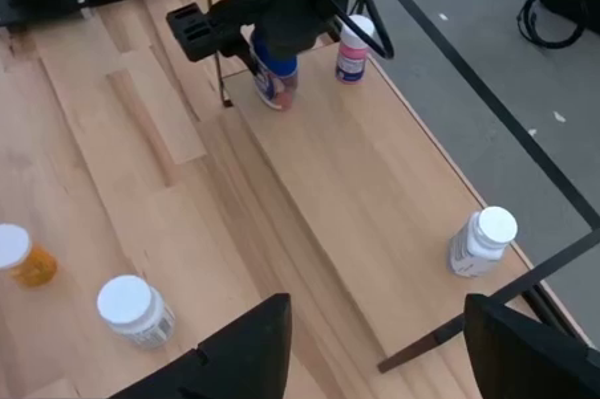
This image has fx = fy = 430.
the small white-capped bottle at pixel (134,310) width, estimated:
1.9 in
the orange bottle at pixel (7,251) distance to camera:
15.6 in
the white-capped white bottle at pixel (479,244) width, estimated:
1.8 in
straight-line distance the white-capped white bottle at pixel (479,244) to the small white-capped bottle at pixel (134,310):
12.5 in
